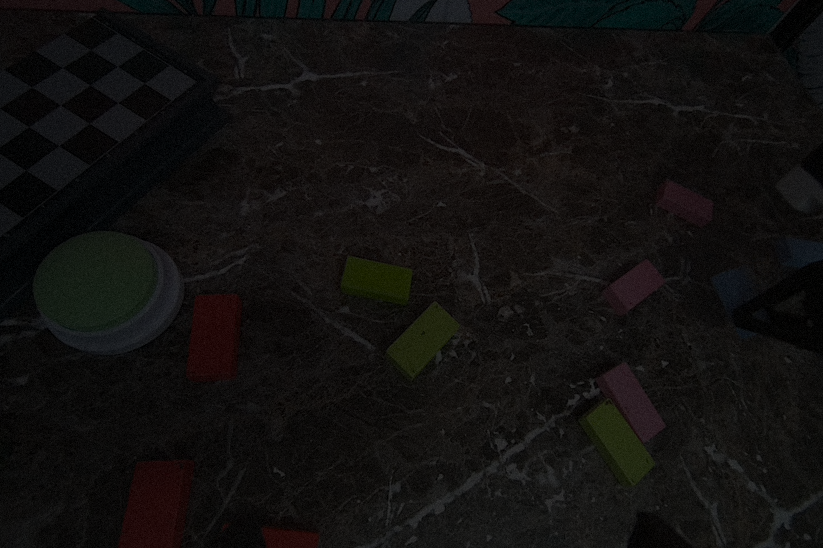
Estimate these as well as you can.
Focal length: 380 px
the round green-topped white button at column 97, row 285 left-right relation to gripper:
Left
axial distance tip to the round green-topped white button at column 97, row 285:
7.1 inches
